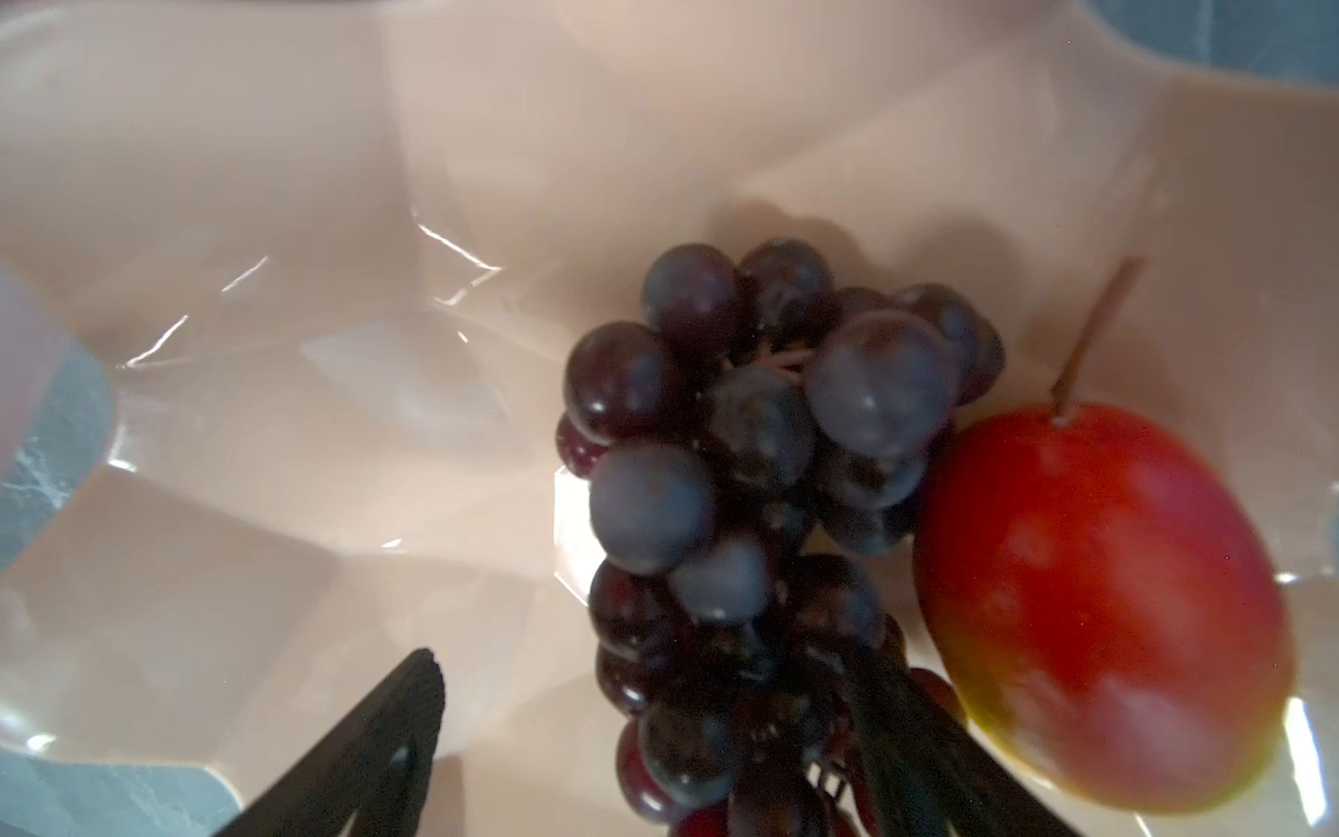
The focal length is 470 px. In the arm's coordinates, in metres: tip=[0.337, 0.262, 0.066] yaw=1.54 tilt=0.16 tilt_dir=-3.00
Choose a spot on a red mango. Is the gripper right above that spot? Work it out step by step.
Red mango: at (1100, 602)
Where the gripper would land: (658, 676)
Offset right in the picture: about 0.069 m
Offset up in the picture: about 0.028 m
Picture right, in the arm's axes = (cos(yaw), sin(yaw)) = (cos(1.54), sin(1.54)) = (0.031, 1.000)
Picture up, in the arm's axes = (-sin(yaw), cos(yaw)) = (-1.000, 0.031)
Move = offset right * picture right + offset up * picture up = 0.069 * (0.031, 1.000) + 0.028 * (-1.000, 0.031) = (-0.026, 0.070) m
New position = tip + move = (0.337, 0.262) + (-0.026, 0.070) = (0.311, 0.332) m
Distance to move = sqrt((-0.026)^2 + 0.070^2) = 0.075 m
Lined up (within 0.02 m)? 0.075 >= 0.02, so no
